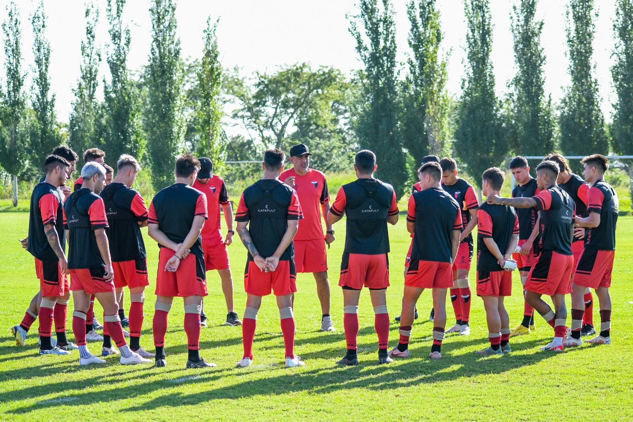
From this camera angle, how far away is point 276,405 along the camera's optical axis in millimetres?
10500

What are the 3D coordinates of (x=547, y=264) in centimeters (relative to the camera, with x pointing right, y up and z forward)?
(259, -60, 1447)

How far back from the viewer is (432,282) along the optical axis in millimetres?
13406

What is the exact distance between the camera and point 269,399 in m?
10.8

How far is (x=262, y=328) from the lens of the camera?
17.1m

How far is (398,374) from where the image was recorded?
12422 millimetres

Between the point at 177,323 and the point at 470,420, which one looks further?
the point at 177,323

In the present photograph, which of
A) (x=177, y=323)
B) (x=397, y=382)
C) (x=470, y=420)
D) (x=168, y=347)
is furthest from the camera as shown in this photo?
(x=177, y=323)

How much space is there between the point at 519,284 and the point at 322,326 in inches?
382

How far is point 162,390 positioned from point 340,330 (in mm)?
5898

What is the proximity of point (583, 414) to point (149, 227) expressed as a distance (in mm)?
5012

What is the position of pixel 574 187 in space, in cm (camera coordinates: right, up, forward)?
(328, 30, 1637)

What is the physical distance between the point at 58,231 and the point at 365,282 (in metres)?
3.67

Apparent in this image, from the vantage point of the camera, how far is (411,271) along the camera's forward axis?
44.4ft

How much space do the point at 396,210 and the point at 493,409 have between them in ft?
12.4

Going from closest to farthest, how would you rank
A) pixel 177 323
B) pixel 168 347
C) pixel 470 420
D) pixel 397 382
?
pixel 470 420
pixel 397 382
pixel 168 347
pixel 177 323

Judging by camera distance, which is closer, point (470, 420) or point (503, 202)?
point (470, 420)

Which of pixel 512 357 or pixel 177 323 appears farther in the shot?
pixel 177 323

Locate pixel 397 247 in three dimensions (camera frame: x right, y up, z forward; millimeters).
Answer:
(2556, -1141, 40781)

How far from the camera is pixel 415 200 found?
1337 centimetres

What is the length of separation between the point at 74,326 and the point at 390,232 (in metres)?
39.1

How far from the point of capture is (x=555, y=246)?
1437 centimetres

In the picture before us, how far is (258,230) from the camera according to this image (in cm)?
1295
